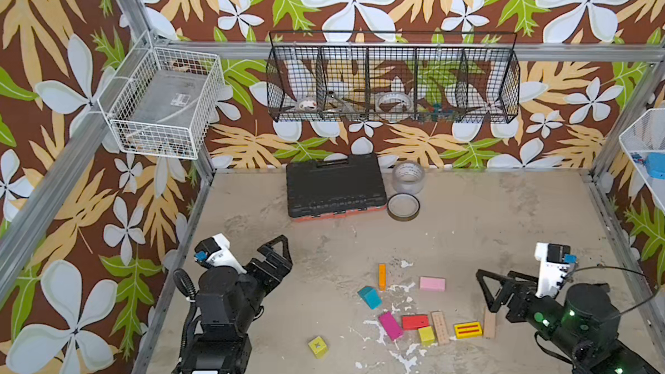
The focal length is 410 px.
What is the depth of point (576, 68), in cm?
100.0
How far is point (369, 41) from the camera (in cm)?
94.8
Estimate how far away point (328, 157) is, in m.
1.232
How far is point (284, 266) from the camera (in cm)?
71.1
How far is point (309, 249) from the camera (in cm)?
105.3
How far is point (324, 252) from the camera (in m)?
1.053
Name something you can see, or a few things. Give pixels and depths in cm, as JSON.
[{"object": "pink rectangular block", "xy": [428, 284], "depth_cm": 97.5}, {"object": "clear tape roll", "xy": [408, 175], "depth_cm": 121.4}, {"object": "orange rectangular block", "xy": [382, 269], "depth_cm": 98.8}, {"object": "white tape roll in basket", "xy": [395, 103], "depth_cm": 109.8}, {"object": "blue object in basket", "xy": [663, 165], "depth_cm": 87.1}, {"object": "brown tape roll", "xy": [404, 207], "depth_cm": 114.5}]
